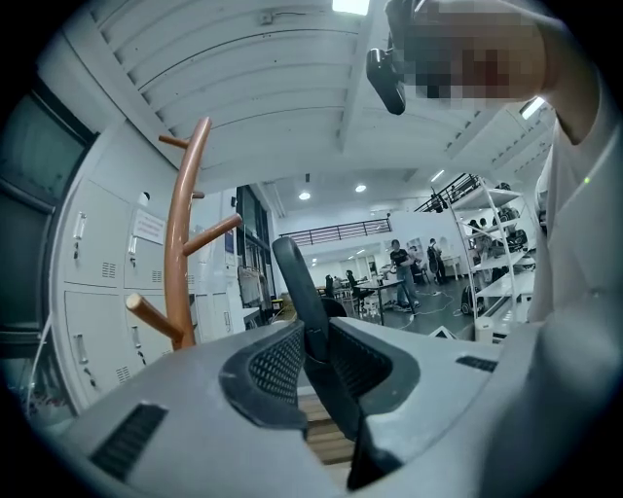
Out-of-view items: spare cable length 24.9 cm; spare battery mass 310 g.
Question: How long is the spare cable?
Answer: The spare cable is given as 24.9 cm long.

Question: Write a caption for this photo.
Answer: A fisheye view of a busy indoor workspace with lockers, shelving and people in the background.

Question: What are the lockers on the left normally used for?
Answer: Storing belongings securely

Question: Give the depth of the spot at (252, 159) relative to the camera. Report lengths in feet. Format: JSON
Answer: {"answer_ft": 5.2}

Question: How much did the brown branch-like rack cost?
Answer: The photo doesn't show what the brown rack cost, so I can't tell.

